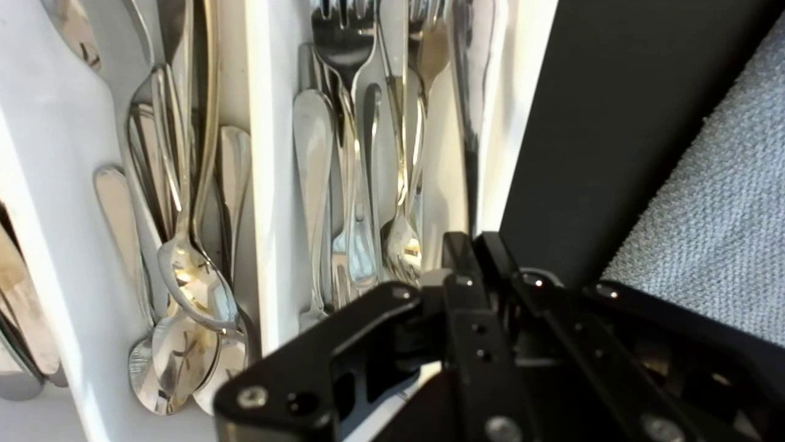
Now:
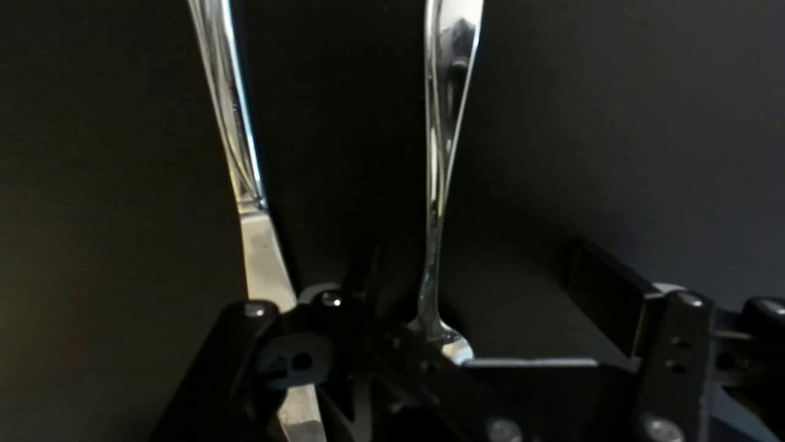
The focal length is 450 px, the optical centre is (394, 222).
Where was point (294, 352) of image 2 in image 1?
on the gripper
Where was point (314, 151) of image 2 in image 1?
out of view
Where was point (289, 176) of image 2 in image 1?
out of view
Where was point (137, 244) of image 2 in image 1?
out of view
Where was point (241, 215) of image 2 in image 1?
out of view
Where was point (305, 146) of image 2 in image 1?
out of view
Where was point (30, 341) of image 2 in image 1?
out of view
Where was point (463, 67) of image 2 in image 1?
out of view
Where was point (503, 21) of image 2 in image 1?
out of view
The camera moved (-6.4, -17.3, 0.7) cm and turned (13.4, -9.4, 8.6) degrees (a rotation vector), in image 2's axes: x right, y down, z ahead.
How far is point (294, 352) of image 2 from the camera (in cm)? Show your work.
Match in image 1: it moves with the camera, so can't triangulate
Depth by eye ≈ 11.3 cm
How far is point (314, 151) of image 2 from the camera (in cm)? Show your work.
Match in image 1: out of view, so can't triangulate
Depth by eye ≈ 14.9 cm
